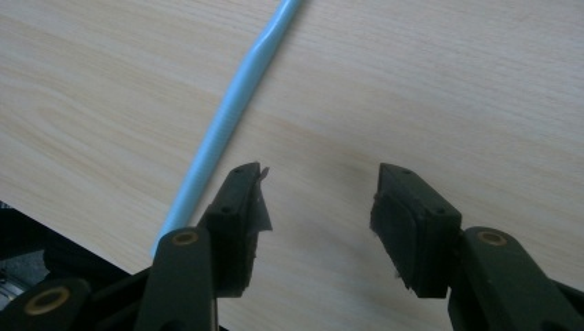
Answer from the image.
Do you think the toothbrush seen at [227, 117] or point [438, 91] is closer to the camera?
Point [438, 91].
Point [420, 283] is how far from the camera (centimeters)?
7.3 centimeters.
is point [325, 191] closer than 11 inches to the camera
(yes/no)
Yes.
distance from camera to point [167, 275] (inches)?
2.2 inches.
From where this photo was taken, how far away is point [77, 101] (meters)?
0.164 meters.
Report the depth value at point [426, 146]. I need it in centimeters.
12.0 centimeters.
